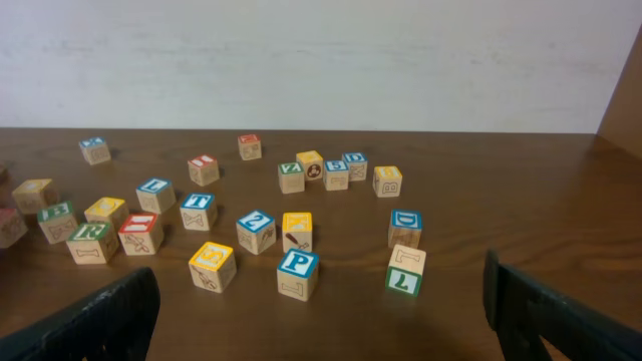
> If the patterned cube at 255,225 and the yellow-faced cube at 386,179 traded places in a tray, with the yellow-faced cube at 386,179 moving to where the patterned cube at 255,225 is, which way in the image would the yellow-faced cube at 386,179 move, left or right?
Left.
> If the patterned cube at 255,225 drifted to the right in the image and the yellow-faced cube at 386,179 didn't move, would the two get closer horizontally?
Yes.
